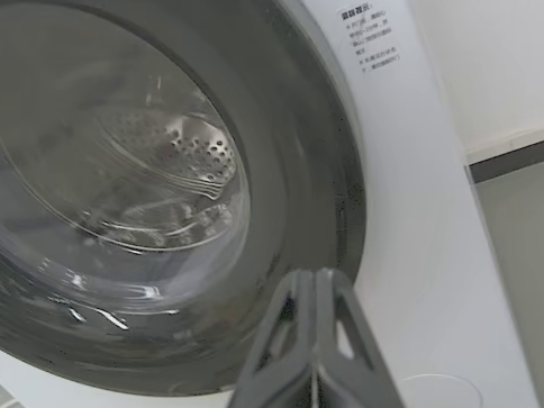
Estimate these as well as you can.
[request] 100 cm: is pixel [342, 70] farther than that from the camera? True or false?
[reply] false
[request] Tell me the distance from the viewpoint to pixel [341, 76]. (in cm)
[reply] Approximately 40.8 cm.
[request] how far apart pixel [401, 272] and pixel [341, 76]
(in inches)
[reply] Approximately 7.8 in.
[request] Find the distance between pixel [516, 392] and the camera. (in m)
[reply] Roughly 0.578 m.
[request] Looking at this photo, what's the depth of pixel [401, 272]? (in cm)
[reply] I'd say 51.0 cm.
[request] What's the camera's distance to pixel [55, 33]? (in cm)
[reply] Pixel [55, 33] sits about 44.9 cm away.
